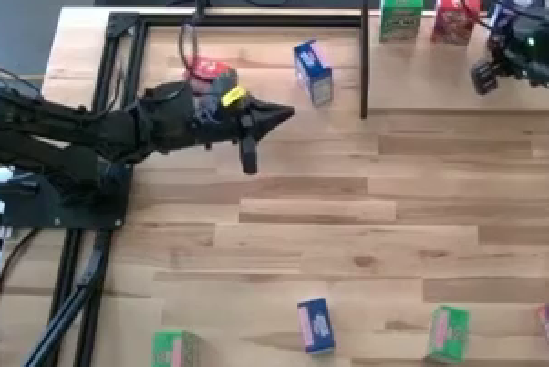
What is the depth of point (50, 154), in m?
0.859
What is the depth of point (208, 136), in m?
0.879
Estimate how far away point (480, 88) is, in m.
0.967
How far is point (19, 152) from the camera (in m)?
0.802
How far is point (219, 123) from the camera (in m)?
0.866
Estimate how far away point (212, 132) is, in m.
0.878
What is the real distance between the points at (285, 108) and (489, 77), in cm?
34.0
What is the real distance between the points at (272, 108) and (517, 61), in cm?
40.4
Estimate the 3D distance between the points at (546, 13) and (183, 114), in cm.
54.1
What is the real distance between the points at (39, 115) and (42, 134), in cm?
3.3
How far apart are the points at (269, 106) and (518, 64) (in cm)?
41.0
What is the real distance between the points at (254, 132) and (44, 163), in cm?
30.5
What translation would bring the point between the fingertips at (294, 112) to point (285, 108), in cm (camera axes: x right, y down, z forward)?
-1.4, -0.6, -0.8
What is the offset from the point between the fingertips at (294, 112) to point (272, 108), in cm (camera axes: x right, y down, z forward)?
-3.3, -0.6, -1.5
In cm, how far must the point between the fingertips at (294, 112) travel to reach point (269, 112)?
4.1
